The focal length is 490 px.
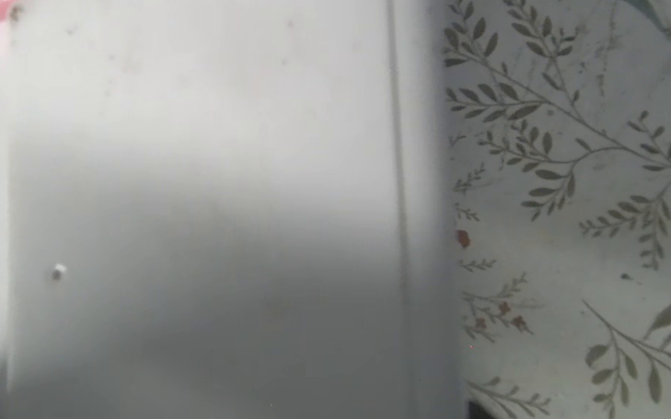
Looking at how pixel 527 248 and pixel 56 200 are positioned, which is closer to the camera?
pixel 56 200

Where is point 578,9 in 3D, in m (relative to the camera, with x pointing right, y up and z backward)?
(0.090, 0.074, -0.211)

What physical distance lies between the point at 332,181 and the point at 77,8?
0.165 feet

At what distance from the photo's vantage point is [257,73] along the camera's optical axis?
0.075 metres

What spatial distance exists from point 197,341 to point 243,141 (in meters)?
0.030

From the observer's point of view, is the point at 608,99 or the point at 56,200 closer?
the point at 56,200

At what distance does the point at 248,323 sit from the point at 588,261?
0.564 feet

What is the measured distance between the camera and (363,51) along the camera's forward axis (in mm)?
76

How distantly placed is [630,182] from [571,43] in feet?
0.173

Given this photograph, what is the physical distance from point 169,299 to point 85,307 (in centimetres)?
1.4

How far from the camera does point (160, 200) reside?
2.91 inches

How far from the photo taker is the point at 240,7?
0.074m

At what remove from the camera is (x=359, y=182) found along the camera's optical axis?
76 mm

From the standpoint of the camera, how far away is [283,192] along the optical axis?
0.075 m

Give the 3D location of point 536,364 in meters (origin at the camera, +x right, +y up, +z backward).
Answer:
(0.070, -0.052, -0.212)

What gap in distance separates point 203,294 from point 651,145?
19.6 centimetres

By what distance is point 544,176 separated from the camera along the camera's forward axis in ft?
0.694

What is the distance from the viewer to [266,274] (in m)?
0.075

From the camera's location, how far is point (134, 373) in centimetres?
7.4

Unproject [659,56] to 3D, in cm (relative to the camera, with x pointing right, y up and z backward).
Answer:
(11.6, 5.6, -21.4)

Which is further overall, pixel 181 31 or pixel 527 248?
pixel 527 248
